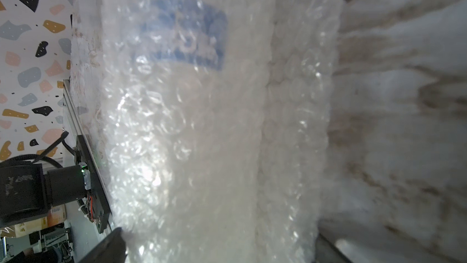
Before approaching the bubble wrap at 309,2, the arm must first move 44 mm right and 99 mm up.
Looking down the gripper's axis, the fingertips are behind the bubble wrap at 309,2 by 41 mm.
